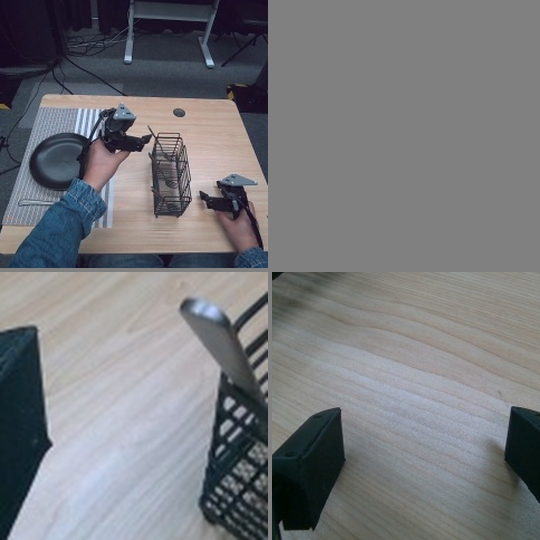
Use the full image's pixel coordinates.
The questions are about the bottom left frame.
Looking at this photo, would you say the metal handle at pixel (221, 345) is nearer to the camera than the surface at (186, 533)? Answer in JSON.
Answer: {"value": true}
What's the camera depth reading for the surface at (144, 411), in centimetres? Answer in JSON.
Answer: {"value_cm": 33.6}
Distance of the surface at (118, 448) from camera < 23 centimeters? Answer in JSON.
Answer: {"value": false}
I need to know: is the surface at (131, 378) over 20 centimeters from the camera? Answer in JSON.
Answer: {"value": true}
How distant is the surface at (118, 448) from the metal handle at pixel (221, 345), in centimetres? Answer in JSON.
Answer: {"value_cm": 19.1}
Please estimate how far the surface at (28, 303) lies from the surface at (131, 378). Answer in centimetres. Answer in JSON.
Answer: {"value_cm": 10.3}
